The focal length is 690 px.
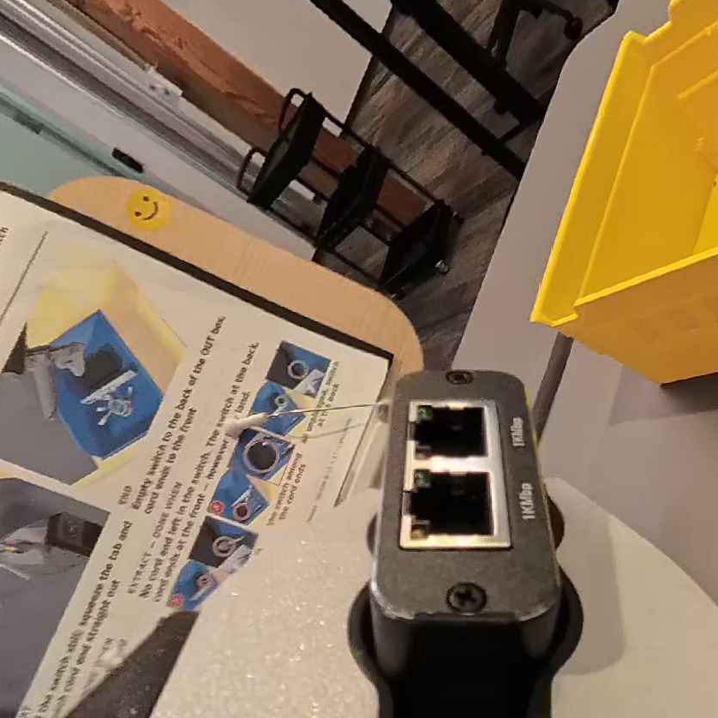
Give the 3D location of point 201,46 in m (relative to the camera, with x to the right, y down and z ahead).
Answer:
(-0.518, -1.056, 3.074)

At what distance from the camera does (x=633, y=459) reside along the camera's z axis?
16.37 inches

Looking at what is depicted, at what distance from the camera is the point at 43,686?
362 millimetres

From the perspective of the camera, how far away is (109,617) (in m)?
0.38

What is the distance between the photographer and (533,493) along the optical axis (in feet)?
0.29

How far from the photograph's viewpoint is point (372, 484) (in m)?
0.40

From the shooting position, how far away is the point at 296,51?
5.51 meters

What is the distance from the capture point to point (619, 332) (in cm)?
38.6

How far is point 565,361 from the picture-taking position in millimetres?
544

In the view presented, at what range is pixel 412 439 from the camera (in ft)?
0.33
